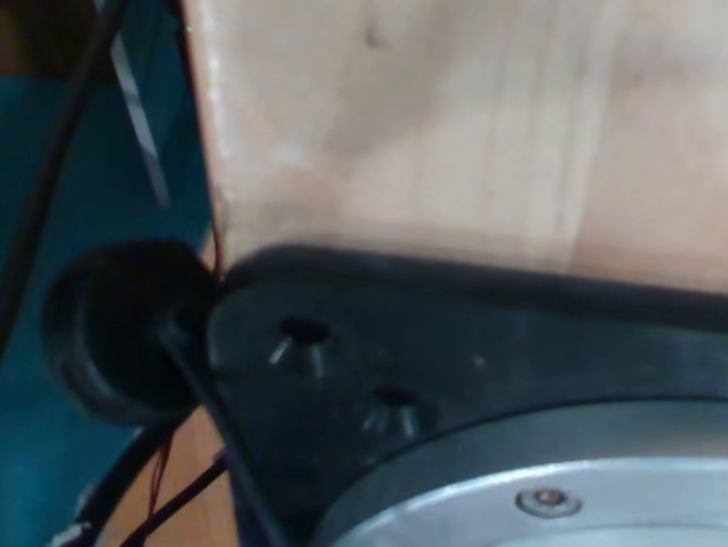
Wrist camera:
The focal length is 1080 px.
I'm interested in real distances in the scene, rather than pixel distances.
How distant is pixel (43, 52) from pixel (661, 155)? Spell it out.
ninety-nine centimetres

How distant is the pale wood table near (579, 45) from pixel (209, 273)? Spell it out.
seven centimetres

How distant is pixel (472, 129) from pixel (127, 81)? Spell it out.
eighty-two centimetres

How distant is pixel (579, 65) from pixel (305, 191)? Spell it out.
three centimetres

Which one is more in the foreground, pixel (661, 155) or pixel (127, 81)?
pixel (661, 155)

What depth would a depth sensor at the camera report for the pale wood table near (579, 45)? Spell it out.
ten centimetres

